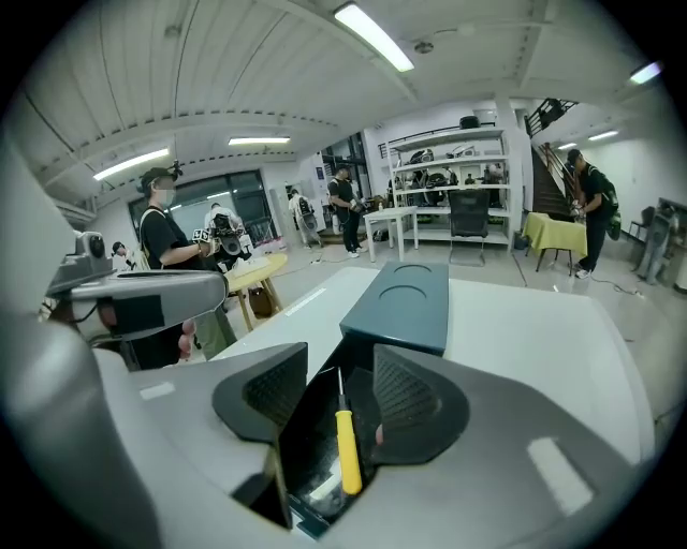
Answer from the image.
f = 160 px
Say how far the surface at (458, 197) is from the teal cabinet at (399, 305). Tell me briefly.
Looks like 2.17m.
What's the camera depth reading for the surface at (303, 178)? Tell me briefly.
Close to 4.89m.
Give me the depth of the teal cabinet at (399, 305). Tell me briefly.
The camera is 0.25m from the teal cabinet at (399, 305).
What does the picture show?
A gripper is over a yellow-handled screwdriver in the open drawer of a small teal box on a white table, with several people working in the room behind.
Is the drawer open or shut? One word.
Open
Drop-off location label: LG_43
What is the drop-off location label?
LG_43
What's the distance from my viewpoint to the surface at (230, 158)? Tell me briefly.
Approximately 3.34m.
